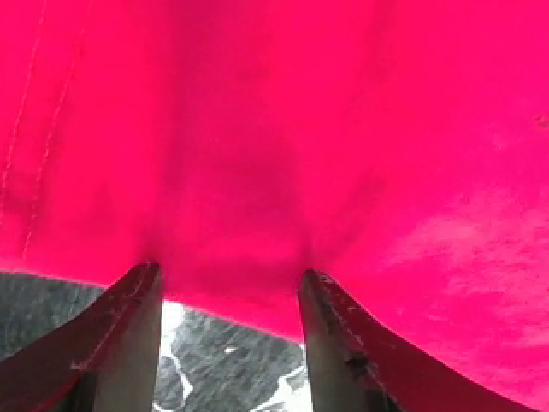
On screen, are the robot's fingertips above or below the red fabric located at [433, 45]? Below
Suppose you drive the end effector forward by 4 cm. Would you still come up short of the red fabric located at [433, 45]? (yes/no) No
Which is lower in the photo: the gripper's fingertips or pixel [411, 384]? Pixel [411, 384]
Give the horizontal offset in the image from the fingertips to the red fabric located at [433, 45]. 4 cm to the right
